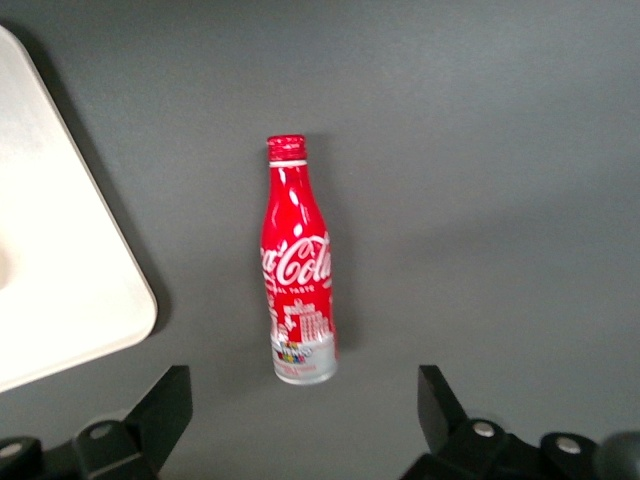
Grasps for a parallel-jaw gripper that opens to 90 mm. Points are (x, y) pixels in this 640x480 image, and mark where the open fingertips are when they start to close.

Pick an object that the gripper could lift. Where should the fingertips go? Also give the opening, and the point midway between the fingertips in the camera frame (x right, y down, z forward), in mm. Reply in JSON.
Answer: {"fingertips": [[251, 262], [342, 255]], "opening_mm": 71, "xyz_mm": [-22, 14, 300]}

